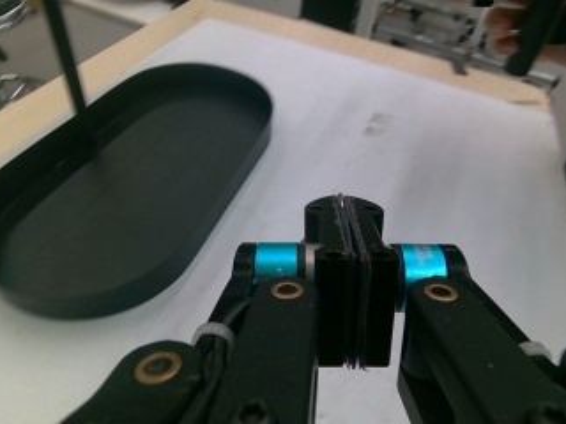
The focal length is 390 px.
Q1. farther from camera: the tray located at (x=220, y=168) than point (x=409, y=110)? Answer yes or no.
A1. No

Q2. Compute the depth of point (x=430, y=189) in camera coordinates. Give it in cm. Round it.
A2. 37 cm

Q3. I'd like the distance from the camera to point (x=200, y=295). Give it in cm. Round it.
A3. 27 cm

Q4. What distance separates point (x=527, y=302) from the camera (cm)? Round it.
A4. 29 cm

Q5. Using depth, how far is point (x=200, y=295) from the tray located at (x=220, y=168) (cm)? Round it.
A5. 13 cm

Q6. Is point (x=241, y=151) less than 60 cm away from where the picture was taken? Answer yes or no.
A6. Yes

